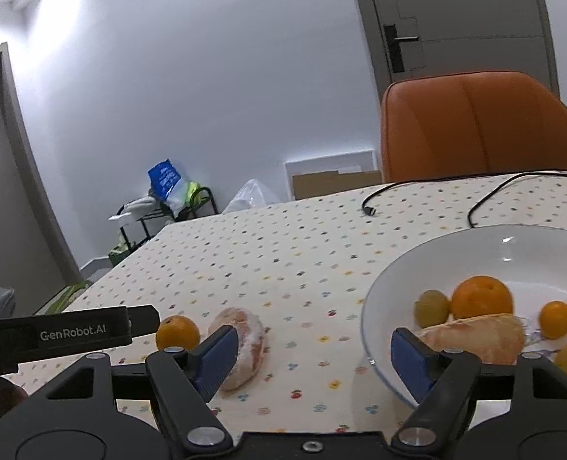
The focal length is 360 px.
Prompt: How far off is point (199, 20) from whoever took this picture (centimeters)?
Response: Depth: 162.3 cm.

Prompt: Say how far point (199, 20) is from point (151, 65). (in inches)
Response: Roughly 15.6 in in a straight line.

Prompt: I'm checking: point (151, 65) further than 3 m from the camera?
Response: No

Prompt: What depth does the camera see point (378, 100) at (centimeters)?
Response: 156.0 cm from the camera.

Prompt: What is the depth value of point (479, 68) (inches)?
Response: It's 52.4 in away.

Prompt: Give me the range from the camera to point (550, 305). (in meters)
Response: Approximately 0.178 m.

